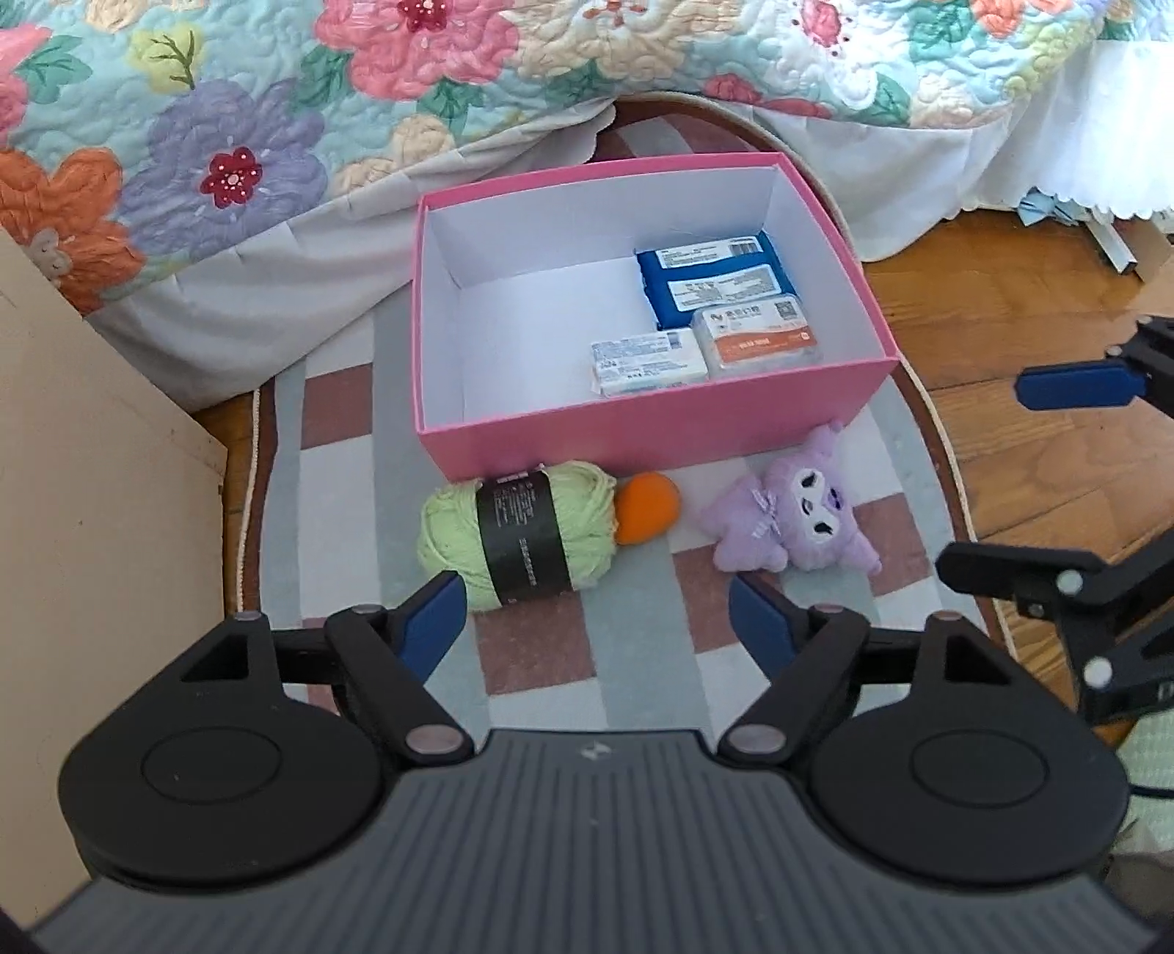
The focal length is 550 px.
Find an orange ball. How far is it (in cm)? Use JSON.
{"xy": [646, 508], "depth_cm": 33.3}
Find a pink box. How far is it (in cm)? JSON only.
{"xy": [646, 425], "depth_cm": 30.8}
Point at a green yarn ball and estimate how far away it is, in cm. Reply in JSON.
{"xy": [517, 536], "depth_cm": 28.9}
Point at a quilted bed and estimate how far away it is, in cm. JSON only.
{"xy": [219, 147], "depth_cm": 26.9}
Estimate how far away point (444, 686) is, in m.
0.32
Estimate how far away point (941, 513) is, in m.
0.36
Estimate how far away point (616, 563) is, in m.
0.35
